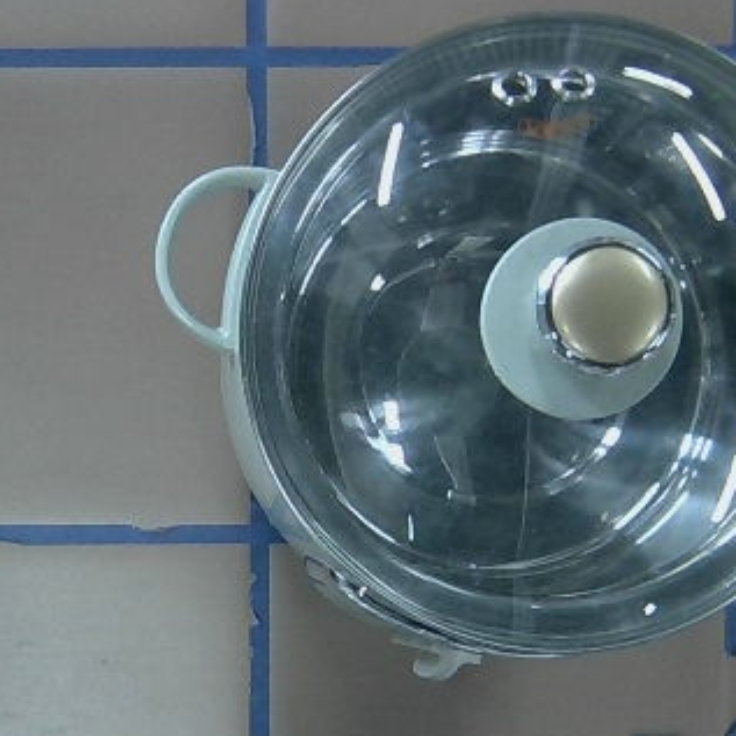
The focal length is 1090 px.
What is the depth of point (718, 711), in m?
0.544
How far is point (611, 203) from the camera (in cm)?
45.7
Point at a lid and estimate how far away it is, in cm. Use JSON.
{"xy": [560, 319], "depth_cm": 34.6}
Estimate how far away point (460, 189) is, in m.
0.443
